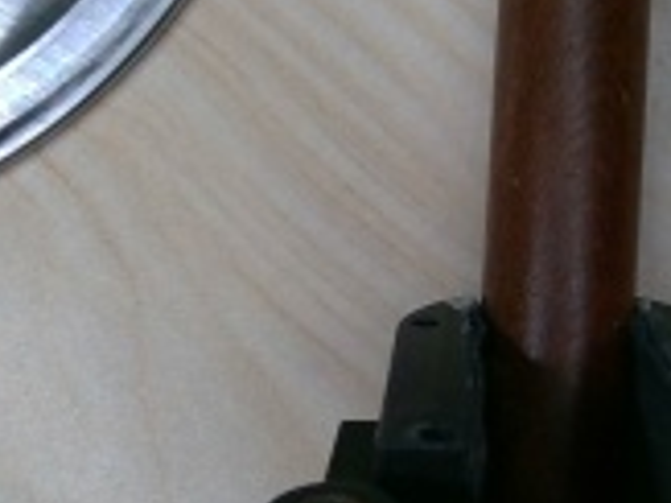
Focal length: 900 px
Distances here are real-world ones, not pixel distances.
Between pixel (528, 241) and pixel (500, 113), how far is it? That's roughly 1.4 cm.
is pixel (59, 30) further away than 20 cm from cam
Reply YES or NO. NO
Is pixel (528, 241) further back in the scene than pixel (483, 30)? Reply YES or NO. NO
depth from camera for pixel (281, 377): About 11.8 cm.
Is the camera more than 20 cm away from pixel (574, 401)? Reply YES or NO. NO
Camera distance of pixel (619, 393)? Its depth is about 8.7 cm.
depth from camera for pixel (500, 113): I'd estimate 9.2 cm.
